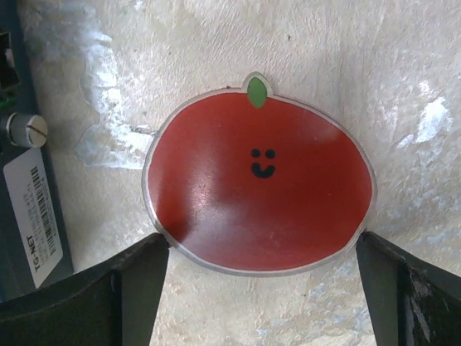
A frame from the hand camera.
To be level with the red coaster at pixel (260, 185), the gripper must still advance 0.007 m.
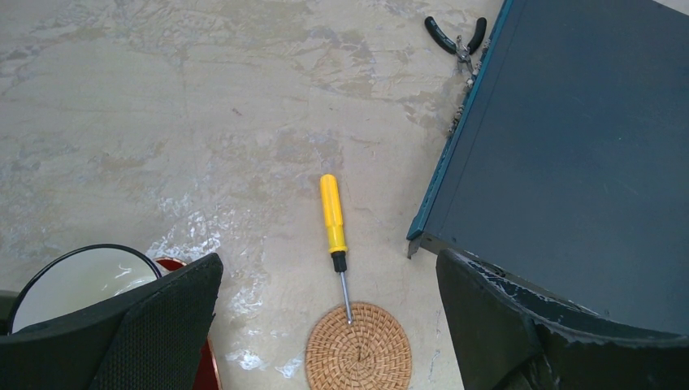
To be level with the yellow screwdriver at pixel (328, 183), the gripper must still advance 0.169 m.
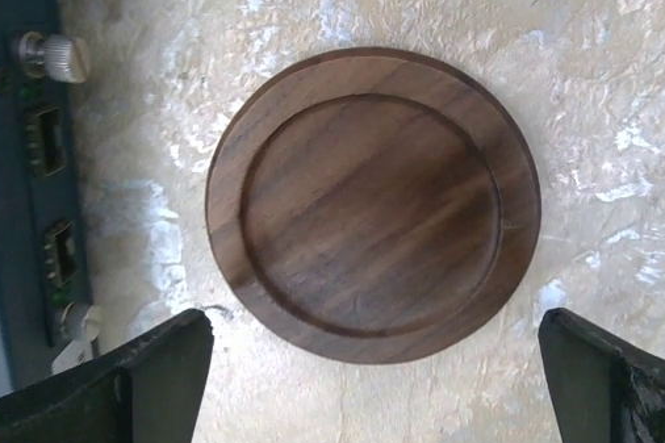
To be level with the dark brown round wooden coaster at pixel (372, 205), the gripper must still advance 0.025 m.
